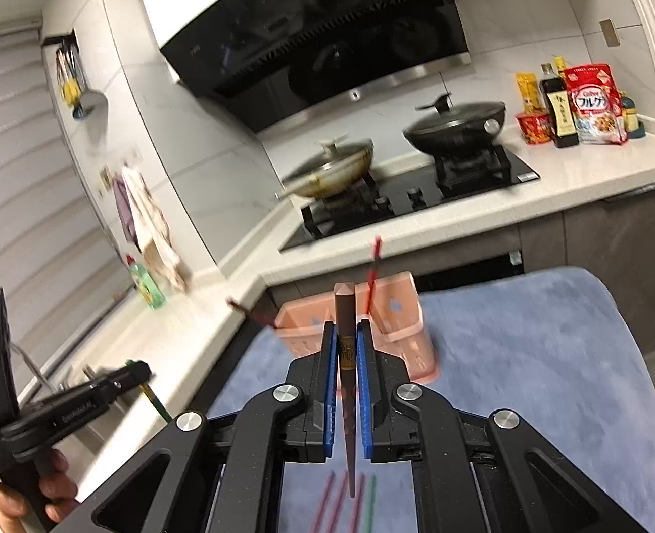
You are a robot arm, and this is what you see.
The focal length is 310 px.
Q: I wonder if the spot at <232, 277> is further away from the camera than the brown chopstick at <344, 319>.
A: Yes.
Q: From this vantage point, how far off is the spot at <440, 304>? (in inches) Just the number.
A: 21
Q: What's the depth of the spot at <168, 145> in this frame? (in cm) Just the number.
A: 80
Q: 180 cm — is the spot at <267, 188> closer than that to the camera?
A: Yes.
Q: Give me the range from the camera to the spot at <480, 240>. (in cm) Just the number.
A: 65
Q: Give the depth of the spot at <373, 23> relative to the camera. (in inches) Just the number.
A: 29
